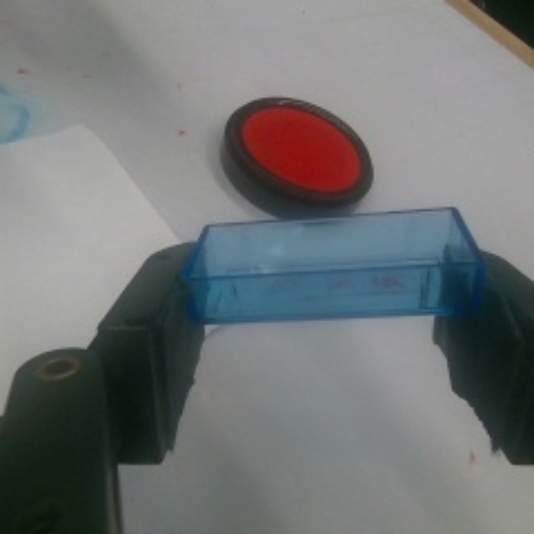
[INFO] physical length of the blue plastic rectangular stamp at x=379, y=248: 4.6 cm
